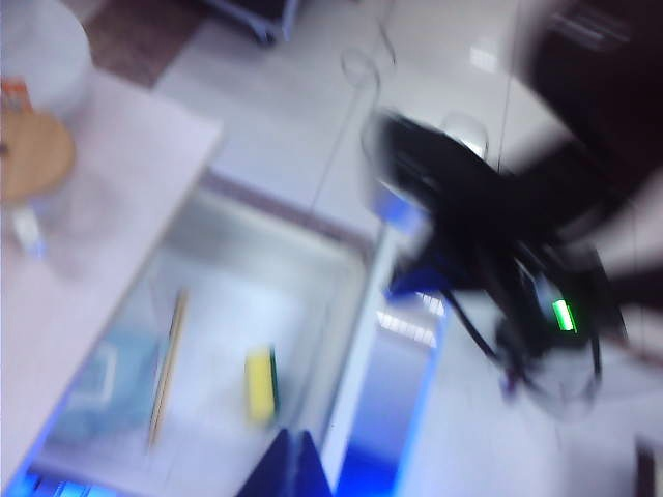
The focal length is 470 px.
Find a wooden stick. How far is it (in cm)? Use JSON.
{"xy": [182, 297], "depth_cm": 61.6}
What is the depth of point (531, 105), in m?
2.063
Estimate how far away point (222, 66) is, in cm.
162.4
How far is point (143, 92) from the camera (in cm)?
54.8
